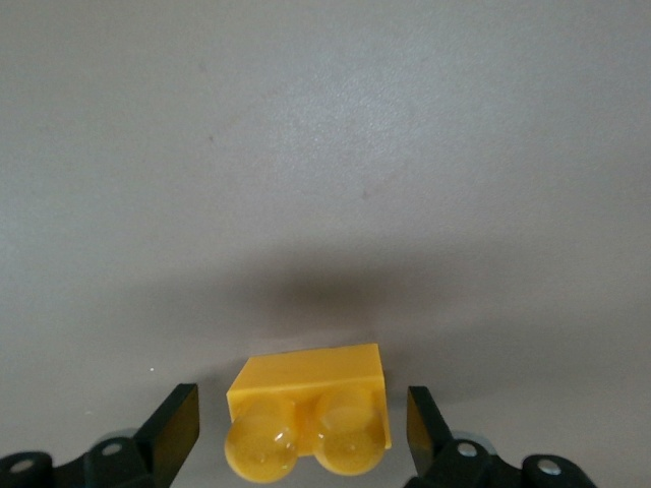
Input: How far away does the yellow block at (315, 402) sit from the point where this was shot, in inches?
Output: Roughly 5.9 in.
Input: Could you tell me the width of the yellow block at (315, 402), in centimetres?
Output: Roughly 5.7 cm.
